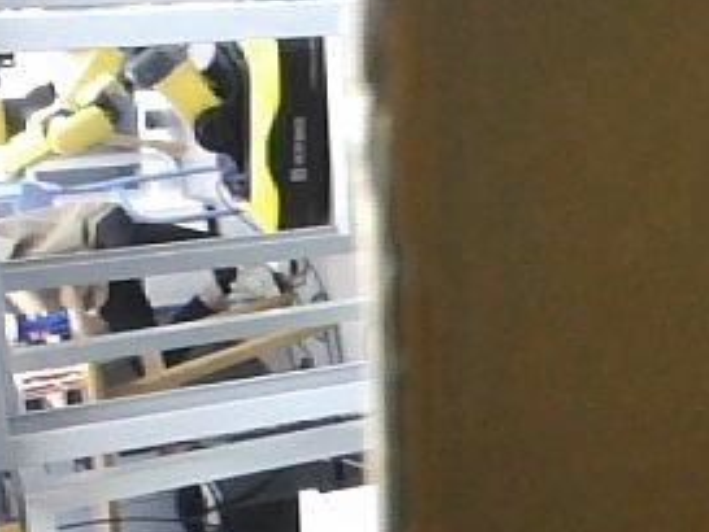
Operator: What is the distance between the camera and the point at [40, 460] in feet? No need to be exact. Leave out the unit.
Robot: 5
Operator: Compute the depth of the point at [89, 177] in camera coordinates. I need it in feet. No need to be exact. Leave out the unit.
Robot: 11
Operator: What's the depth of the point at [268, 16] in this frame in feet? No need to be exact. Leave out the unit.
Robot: 5
